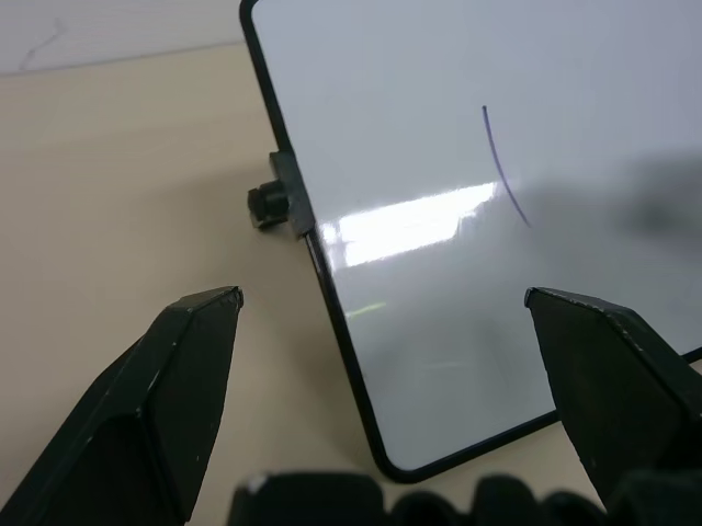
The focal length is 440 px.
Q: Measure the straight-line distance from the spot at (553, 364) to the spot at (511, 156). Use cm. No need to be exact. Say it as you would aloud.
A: Twelve centimetres
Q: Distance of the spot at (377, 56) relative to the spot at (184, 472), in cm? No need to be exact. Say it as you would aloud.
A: Sixteen centimetres
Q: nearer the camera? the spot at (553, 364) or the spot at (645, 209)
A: The spot at (553, 364)
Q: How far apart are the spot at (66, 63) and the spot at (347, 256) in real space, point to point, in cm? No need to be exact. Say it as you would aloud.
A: Twenty-six centimetres
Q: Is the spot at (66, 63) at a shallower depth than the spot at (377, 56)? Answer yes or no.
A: No
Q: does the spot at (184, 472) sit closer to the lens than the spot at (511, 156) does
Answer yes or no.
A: Yes
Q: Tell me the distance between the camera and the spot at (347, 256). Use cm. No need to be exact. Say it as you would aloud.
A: Sixteen centimetres
